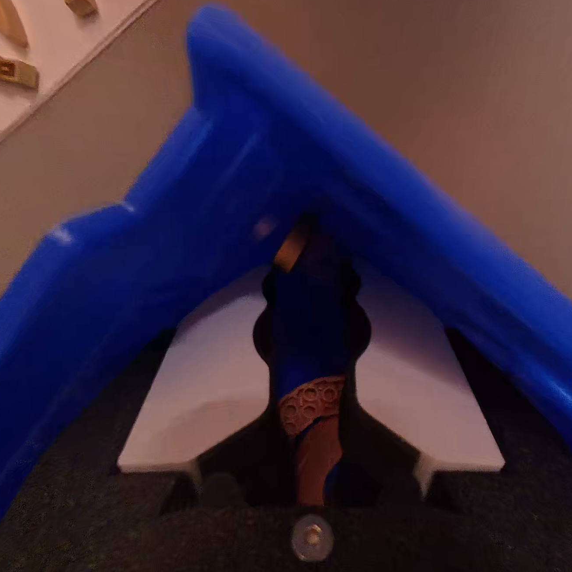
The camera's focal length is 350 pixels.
From the viewpoint of this shot, is the spot at (x=217, y=453) under 16 cm away? Return a boolean. Answer: true
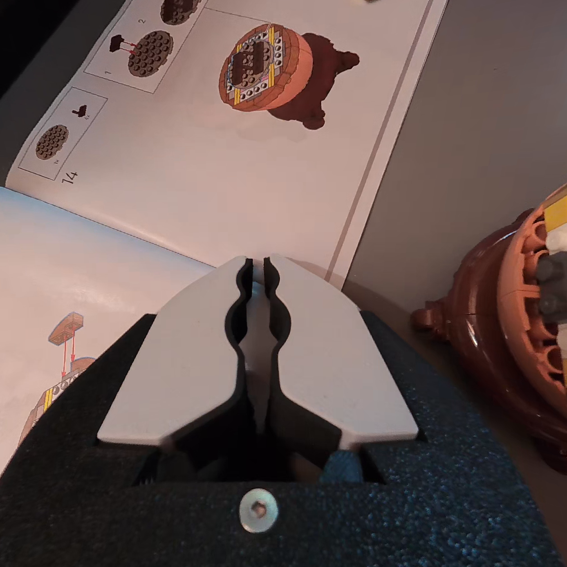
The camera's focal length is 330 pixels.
From the viewpoint of this shot, is the spot at (x=184, y=220) under 6.9 cm away? Return a boolean. Answer: false
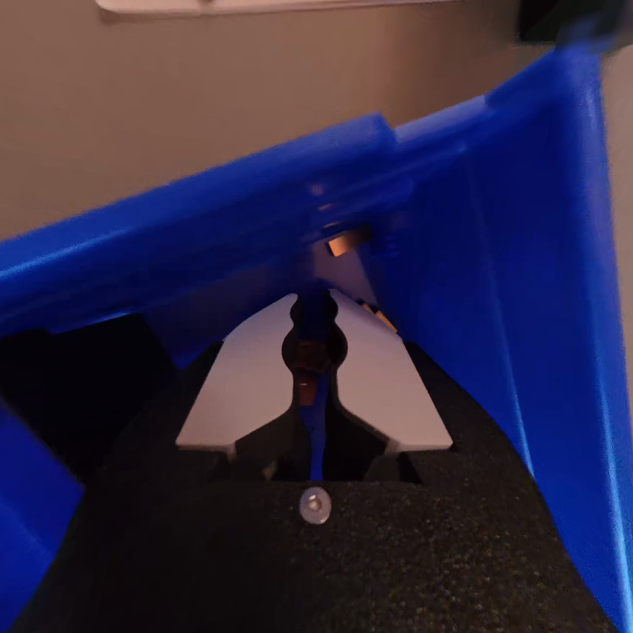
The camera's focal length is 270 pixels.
From the viewpoint of this shot, is the blue bin at (x=484, y=238) under 3.8 cm away? Return a boolean. Answer: false
